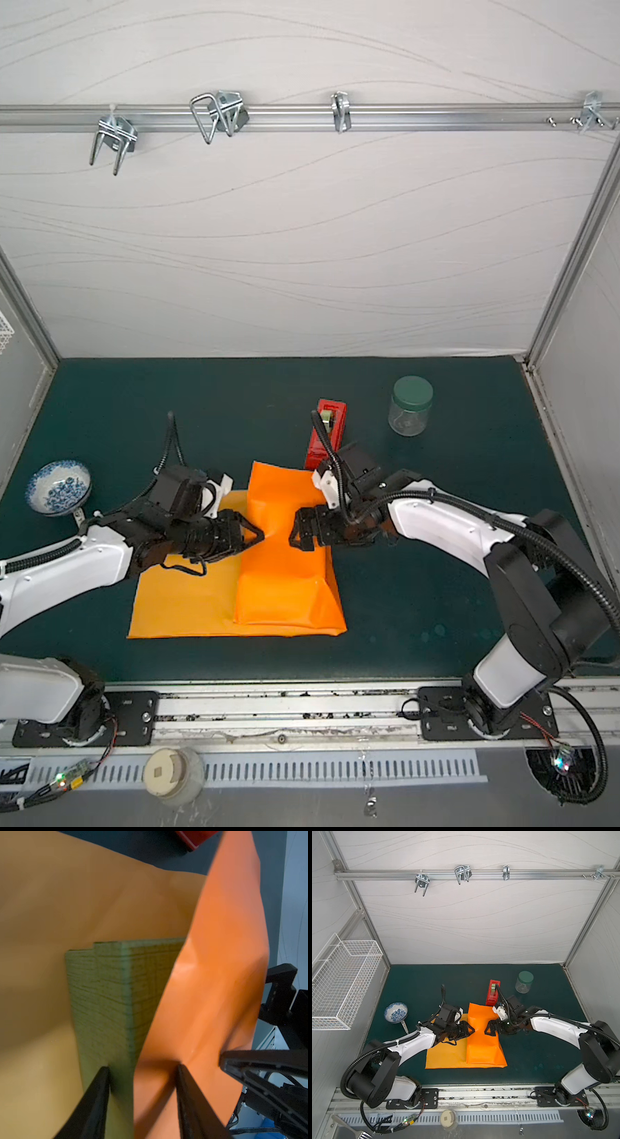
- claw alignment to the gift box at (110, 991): Left 1 cm / up 5 cm
